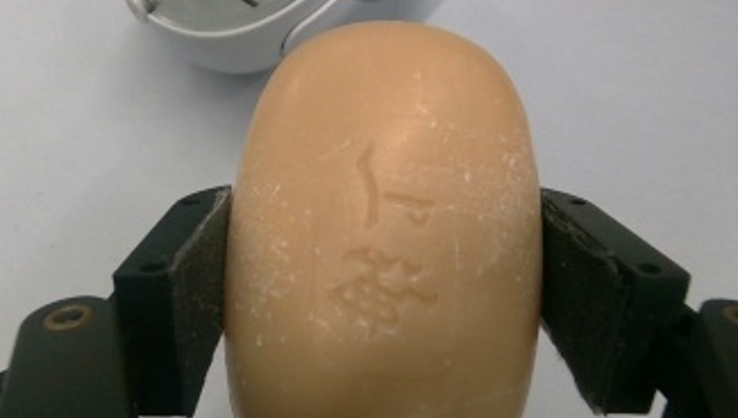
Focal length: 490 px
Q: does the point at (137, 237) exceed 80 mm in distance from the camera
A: Yes
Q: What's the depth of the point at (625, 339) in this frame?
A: Approximately 76 mm
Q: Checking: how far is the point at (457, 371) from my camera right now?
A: Approximately 79 mm
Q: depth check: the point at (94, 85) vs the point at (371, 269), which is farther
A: The point at (94, 85)
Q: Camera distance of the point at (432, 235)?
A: Approximately 80 mm
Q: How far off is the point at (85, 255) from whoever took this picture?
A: Approximately 184 mm
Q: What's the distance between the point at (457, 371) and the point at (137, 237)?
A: Approximately 152 mm
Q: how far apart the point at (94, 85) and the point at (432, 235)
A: Approximately 185 mm
